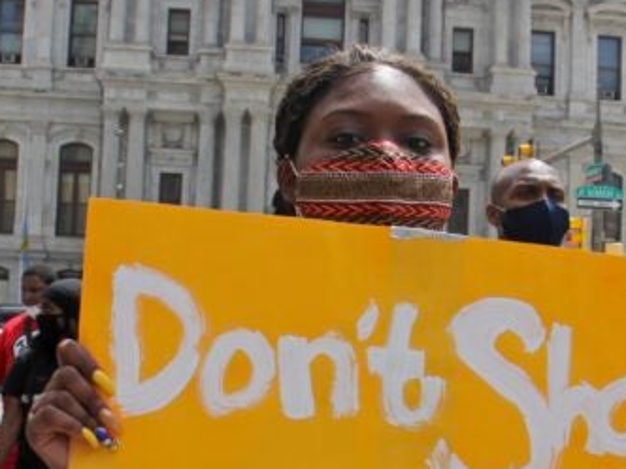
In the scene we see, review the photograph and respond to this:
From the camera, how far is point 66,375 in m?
1.63

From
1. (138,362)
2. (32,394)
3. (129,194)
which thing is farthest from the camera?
(129,194)

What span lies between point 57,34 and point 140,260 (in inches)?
1884

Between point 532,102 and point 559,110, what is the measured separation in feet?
12.8

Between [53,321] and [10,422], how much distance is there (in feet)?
1.98

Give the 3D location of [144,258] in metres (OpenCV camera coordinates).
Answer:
(-0.27, 0.04, 1.71)

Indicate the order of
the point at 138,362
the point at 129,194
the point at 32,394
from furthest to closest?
1. the point at 129,194
2. the point at 32,394
3. the point at 138,362

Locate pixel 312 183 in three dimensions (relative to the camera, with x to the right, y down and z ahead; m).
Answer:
(0.00, -0.09, 1.89)

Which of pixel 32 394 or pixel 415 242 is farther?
pixel 32 394

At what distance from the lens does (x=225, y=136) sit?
43.5m

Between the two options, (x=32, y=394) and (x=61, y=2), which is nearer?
(x=32, y=394)

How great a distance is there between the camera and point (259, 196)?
139 ft

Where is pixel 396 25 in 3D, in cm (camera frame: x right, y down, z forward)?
(347, -857, 4418)

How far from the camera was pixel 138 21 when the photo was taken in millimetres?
44618

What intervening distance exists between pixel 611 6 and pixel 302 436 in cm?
5104

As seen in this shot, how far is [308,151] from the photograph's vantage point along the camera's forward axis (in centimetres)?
195

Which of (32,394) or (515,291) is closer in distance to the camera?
(515,291)

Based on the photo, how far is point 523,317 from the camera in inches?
71.7

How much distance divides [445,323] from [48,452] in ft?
2.21

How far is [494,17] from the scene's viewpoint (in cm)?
4585

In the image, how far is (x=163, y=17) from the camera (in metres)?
45.4

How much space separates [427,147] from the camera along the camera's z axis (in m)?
1.92

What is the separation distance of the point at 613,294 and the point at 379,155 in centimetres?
49
